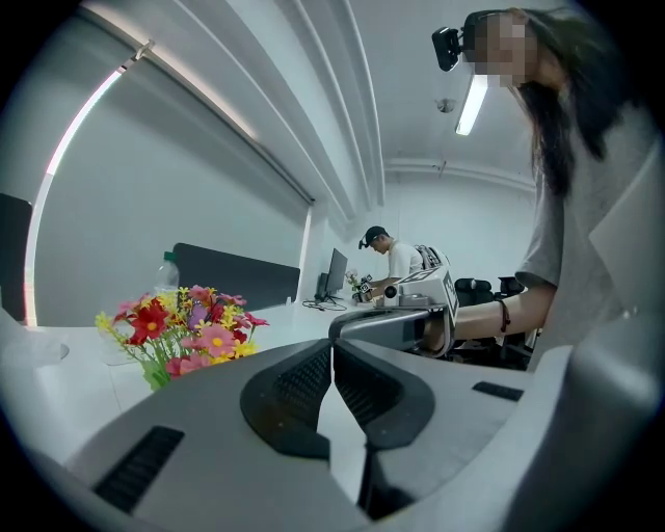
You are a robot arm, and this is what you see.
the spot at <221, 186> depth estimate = 0.678 m
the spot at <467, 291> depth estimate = 1.556 m
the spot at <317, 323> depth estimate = 0.687 m
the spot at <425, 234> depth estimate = 2.051 m
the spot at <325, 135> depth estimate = 1.045 m
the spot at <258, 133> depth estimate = 0.762 m
